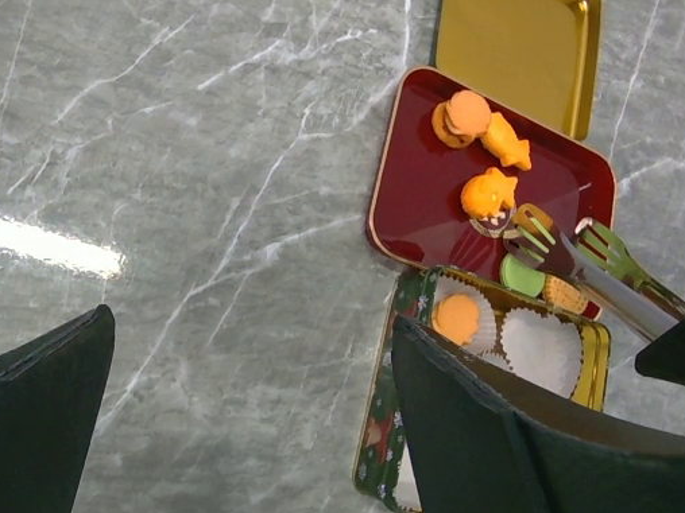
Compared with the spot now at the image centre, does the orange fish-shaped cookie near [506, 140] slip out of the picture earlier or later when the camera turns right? Later.
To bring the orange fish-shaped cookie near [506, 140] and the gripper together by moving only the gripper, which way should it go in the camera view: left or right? Right.
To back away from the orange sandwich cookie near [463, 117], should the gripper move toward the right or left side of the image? Left.
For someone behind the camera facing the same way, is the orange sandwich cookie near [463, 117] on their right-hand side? Yes.
